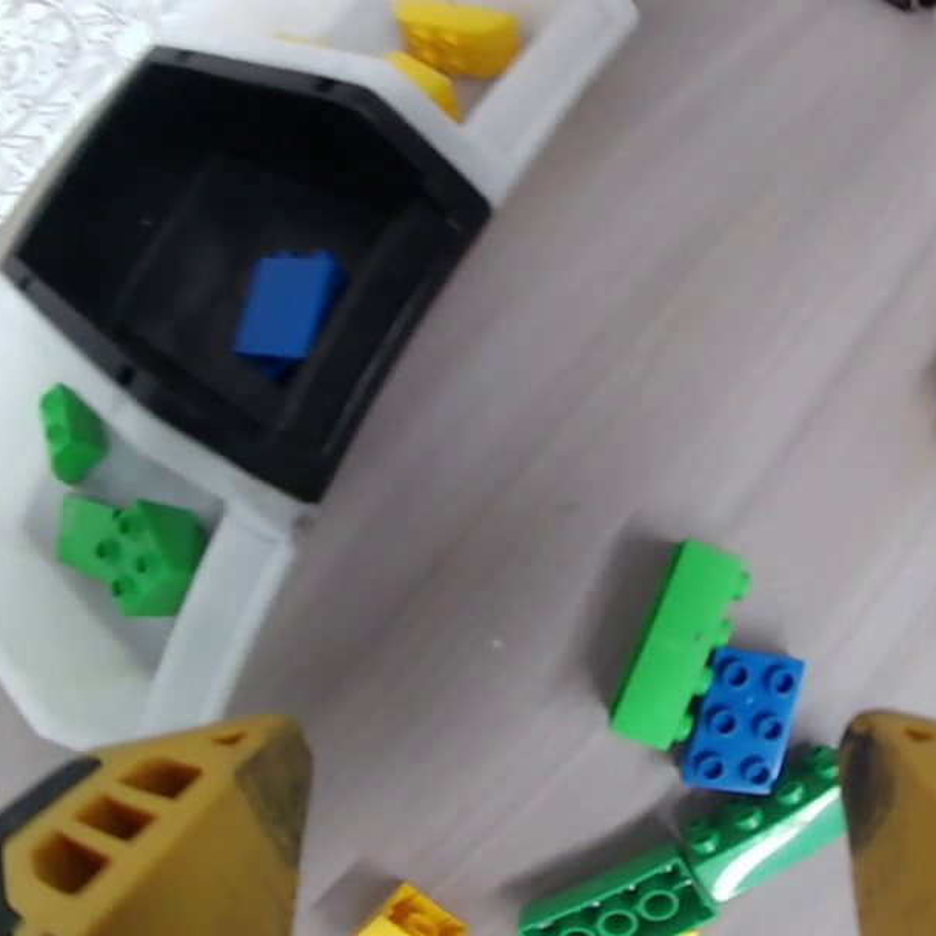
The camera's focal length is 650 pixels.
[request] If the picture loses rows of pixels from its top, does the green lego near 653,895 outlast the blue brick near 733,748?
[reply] yes
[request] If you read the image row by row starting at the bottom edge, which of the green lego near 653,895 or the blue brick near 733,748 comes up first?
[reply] the green lego
